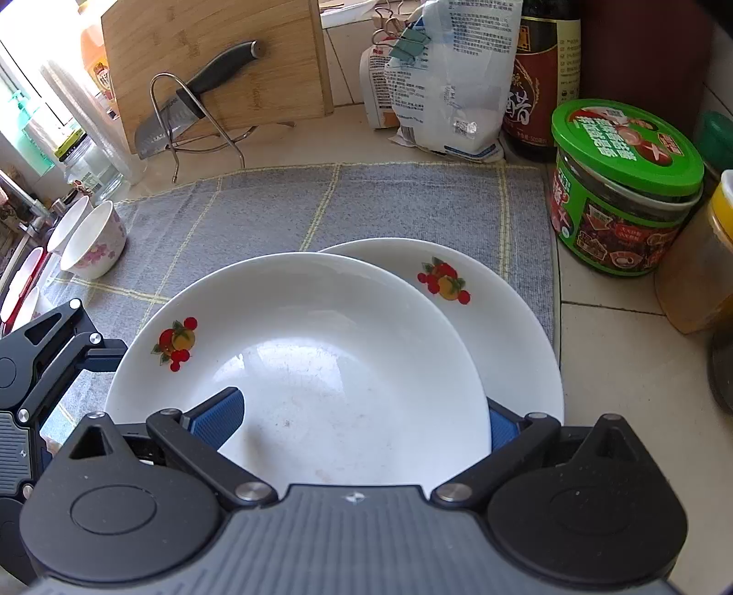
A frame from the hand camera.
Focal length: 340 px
Operator: distance camera pixel (x=68, y=251)
(Unit: inches)
Robot: about 13.2 in
Operator: Depth ordering question: pixel (x=363, y=217) in front of pixel (x=616, y=211) relative to the camera? Write 1 for yes and 0 for no.
Robot: 0
Operator: At what distance from the camera does pixel (x=406, y=175) appear (inches)?
Robot: about 10.4 in
Operator: Does pixel (x=570, y=102) or pixel (x=528, y=201) sit farther from the camera?
Robot: pixel (x=528, y=201)
